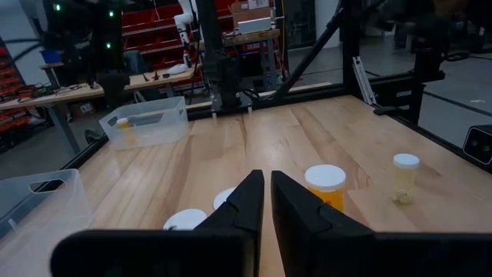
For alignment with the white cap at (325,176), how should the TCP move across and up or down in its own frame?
Right: 7.9 cm, then down: 8.1 cm
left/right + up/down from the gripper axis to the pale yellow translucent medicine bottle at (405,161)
Right: 17.9 cm, then down: 7.0 cm
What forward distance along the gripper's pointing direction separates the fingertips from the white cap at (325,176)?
~16.0 cm
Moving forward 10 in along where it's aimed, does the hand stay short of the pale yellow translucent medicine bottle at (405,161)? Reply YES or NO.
NO
